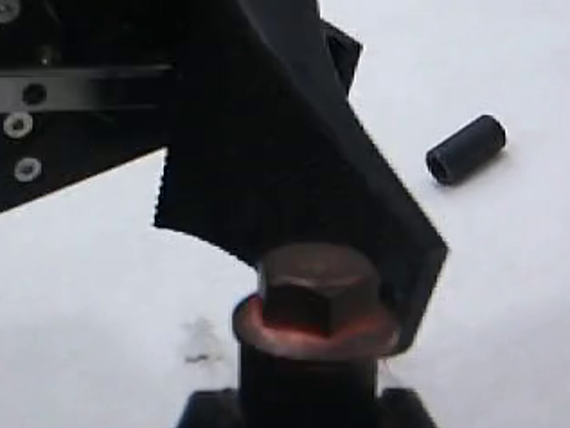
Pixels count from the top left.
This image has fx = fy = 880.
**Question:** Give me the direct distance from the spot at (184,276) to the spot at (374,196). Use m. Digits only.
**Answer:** 0.276

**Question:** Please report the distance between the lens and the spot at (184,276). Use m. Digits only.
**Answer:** 0.396

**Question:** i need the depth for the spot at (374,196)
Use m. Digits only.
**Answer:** 0.128

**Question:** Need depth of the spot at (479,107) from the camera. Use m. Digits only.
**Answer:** 0.436

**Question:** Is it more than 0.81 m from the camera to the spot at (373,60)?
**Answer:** no

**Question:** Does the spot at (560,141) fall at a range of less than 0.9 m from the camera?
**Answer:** yes

